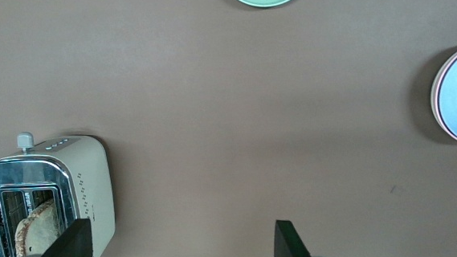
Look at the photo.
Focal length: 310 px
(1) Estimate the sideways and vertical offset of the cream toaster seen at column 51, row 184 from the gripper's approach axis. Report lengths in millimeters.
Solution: 236 to the left / 69 down
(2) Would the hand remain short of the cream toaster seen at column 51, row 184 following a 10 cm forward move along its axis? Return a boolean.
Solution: true
